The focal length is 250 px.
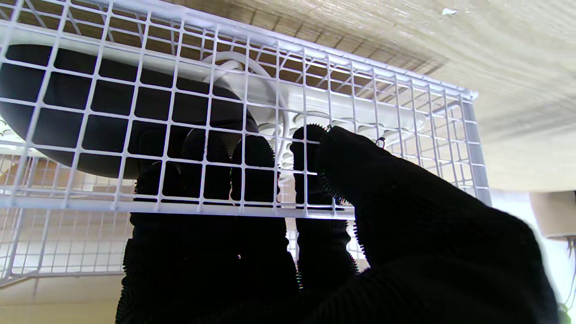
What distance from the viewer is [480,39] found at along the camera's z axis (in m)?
0.140

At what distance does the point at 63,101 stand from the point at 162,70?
45mm

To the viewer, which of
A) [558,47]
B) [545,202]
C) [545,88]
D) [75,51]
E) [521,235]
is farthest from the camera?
[545,202]

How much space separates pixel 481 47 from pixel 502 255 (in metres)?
0.151

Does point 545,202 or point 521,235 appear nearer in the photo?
point 521,235

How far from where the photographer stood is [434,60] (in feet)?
0.527

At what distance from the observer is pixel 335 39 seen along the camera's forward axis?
14.3cm

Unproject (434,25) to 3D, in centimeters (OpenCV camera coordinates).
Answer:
(8.3, -7.4, 13.1)

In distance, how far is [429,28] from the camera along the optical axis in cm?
13.4

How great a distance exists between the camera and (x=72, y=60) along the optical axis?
106mm

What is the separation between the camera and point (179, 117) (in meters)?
0.126

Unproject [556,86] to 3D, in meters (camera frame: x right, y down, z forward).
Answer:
(0.212, -0.059, 0.185)

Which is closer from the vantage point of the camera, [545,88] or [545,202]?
[545,88]

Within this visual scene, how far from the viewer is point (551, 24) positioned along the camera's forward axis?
127 millimetres

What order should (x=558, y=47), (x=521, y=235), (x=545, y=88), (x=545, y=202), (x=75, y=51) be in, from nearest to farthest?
(x=521, y=235), (x=75, y=51), (x=558, y=47), (x=545, y=88), (x=545, y=202)

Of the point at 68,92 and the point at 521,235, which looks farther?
the point at 68,92

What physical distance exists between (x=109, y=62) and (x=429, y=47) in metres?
0.175

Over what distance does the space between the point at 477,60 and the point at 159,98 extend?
195 mm

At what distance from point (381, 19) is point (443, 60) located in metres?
0.062

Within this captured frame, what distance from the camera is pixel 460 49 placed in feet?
0.490

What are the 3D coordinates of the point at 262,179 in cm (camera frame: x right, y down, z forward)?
(-0.8, 0.7, 10.7)

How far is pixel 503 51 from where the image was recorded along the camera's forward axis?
0.149m

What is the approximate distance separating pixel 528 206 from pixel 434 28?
862 millimetres
